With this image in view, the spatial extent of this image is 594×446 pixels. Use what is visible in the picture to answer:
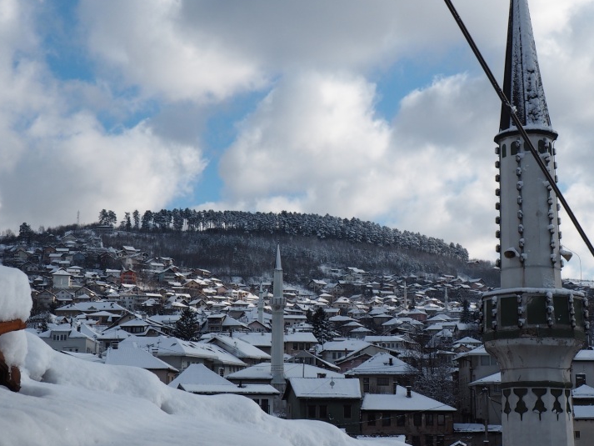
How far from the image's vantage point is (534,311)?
46.1 ft

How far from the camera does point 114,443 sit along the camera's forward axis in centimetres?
327

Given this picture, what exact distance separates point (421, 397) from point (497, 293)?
136ft

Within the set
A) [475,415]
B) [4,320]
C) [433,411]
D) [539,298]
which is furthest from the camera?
[475,415]

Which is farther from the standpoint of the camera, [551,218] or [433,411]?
[433,411]

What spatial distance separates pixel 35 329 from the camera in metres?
72.7

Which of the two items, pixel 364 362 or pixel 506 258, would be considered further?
pixel 364 362

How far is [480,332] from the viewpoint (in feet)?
50.4

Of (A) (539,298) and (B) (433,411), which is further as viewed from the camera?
(B) (433,411)

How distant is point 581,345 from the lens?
13.9m

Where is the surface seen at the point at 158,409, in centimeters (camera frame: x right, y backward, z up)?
(-79, -464, -106)

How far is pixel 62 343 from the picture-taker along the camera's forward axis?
2720 inches

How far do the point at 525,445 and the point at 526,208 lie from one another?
13.2 ft

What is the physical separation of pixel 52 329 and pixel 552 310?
62921 mm

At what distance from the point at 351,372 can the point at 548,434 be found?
53.9 m

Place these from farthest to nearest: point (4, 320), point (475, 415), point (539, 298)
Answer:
1. point (475, 415)
2. point (539, 298)
3. point (4, 320)

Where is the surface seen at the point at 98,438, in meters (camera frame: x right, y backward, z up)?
(-0.80, -3.28, -0.87)

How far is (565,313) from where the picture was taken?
14.0m

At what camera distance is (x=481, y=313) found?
14.9 m

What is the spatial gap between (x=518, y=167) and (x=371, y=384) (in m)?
55.5

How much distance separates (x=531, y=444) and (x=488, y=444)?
3732 cm

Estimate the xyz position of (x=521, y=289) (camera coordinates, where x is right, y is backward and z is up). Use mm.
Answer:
(3902, -14171, -1155)

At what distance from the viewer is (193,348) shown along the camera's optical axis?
67.5m
